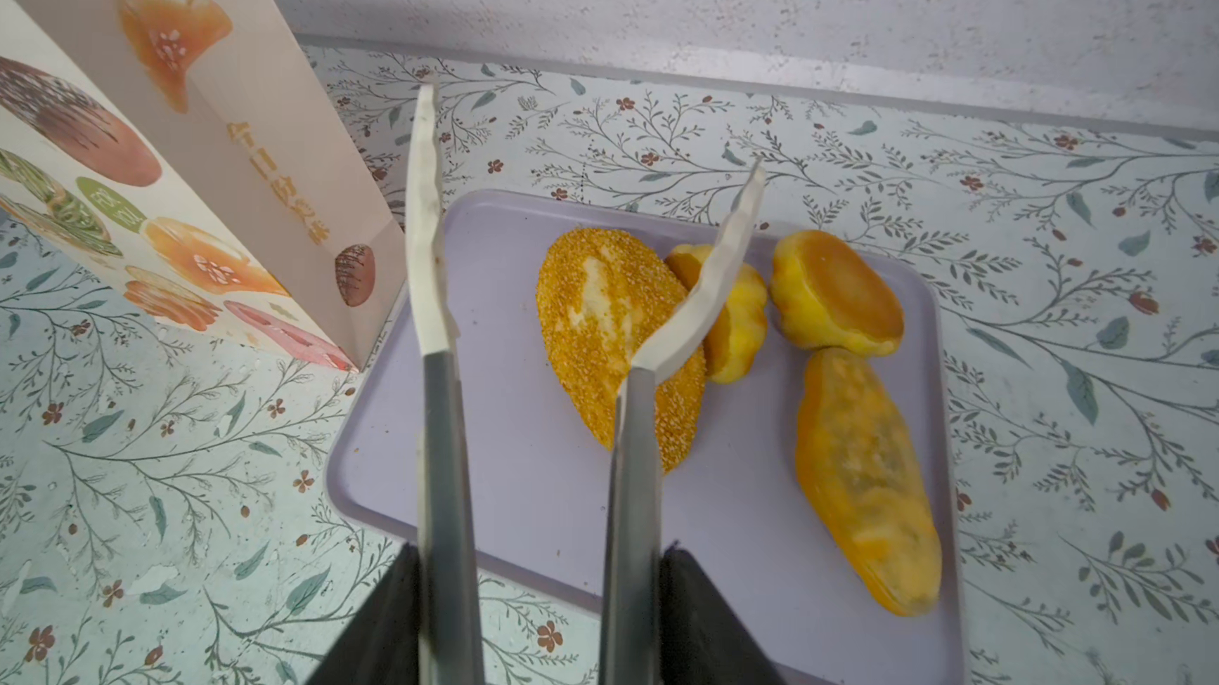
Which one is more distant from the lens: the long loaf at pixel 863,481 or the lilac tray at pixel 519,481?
The lilac tray is deeper.
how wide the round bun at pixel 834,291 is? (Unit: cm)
The round bun at pixel 834,291: about 8.5 cm.
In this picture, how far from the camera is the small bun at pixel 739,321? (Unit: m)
Close to 0.284 m.
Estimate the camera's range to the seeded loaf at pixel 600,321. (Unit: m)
I'd estimate 0.286 m.
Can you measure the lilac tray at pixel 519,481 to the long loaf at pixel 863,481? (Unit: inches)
Around 7.8 in, point to point.
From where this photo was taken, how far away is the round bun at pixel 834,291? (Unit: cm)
Maybe 29.2 cm.
